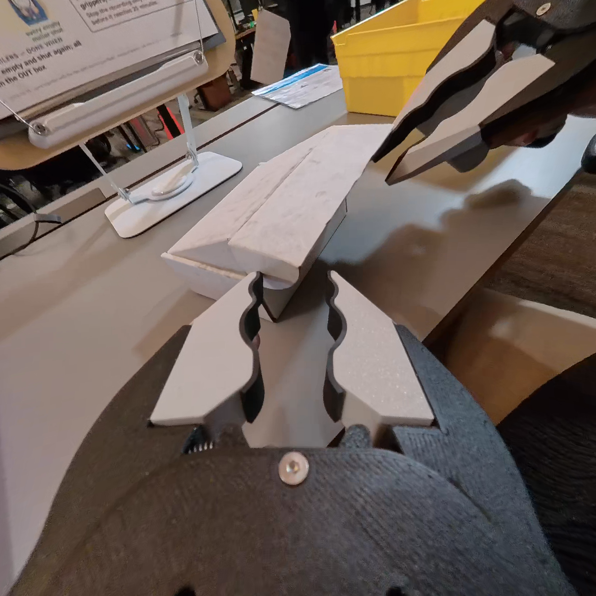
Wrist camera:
> Is point 102,197 nearer the camera than point 568,292 is? True or false?
True.
> Could you estimate how far point 66,116 is from the camera? Answer in a sentence.
Relative to the camera, point 66,116 sits at a depth of 0.253 m.
> What is the depth value of point 323,569? Answer in a sentence.
From where the picture was taken, point 323,569 is about 0.038 m away.
> the depth at point 409,51? Answer in a sentence.
From the lens, point 409,51 is about 0.321 m away.
